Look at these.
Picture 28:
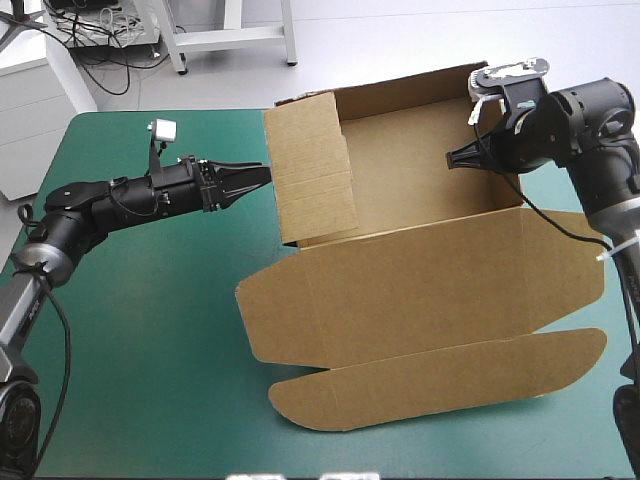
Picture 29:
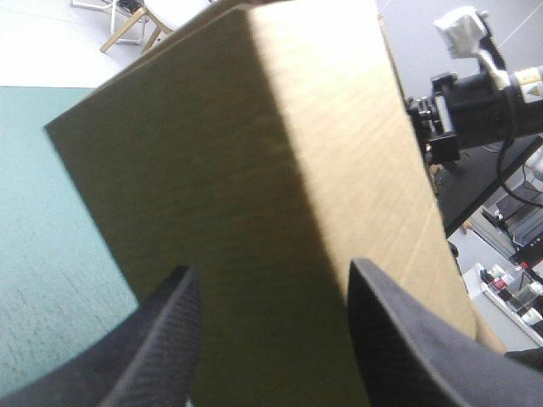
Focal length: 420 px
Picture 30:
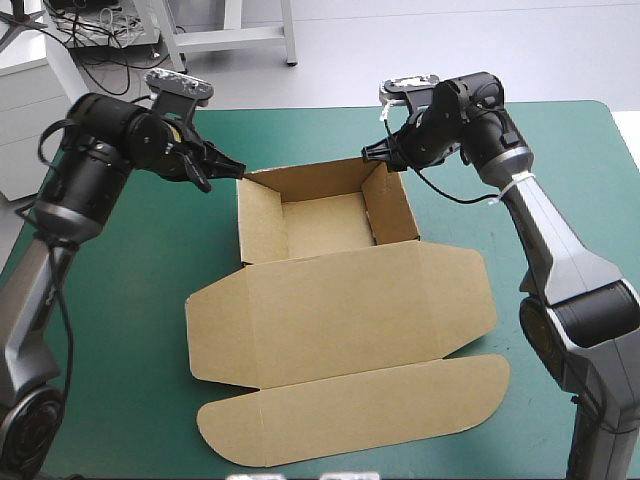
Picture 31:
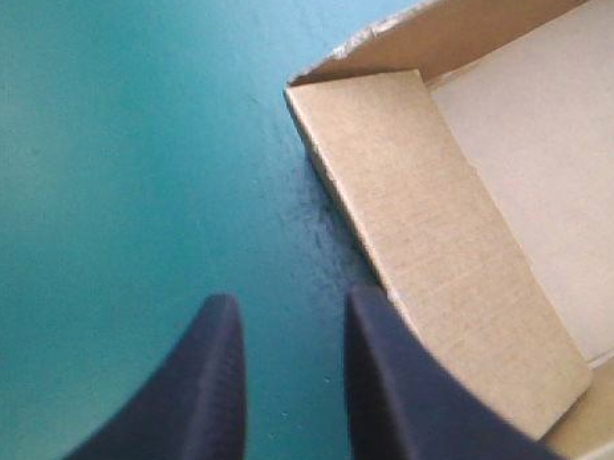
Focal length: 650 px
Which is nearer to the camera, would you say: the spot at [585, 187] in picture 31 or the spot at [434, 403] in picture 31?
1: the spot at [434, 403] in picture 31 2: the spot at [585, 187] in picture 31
1
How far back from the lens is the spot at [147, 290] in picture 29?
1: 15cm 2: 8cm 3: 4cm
1
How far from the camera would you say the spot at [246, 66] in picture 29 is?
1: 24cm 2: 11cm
2
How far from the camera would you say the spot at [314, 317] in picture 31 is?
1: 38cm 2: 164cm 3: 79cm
1
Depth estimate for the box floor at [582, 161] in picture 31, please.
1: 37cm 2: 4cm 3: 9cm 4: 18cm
1
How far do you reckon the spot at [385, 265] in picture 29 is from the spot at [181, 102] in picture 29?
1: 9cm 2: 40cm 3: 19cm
1
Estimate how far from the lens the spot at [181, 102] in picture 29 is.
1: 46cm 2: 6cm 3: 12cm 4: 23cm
3
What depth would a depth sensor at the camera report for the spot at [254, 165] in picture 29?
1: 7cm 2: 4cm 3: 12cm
3
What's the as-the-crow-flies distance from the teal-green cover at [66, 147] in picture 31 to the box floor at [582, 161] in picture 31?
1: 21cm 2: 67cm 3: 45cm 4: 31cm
4
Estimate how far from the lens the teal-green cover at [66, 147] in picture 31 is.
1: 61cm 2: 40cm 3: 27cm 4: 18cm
2
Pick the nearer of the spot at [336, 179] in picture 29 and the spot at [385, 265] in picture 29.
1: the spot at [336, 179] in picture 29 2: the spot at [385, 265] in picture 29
1
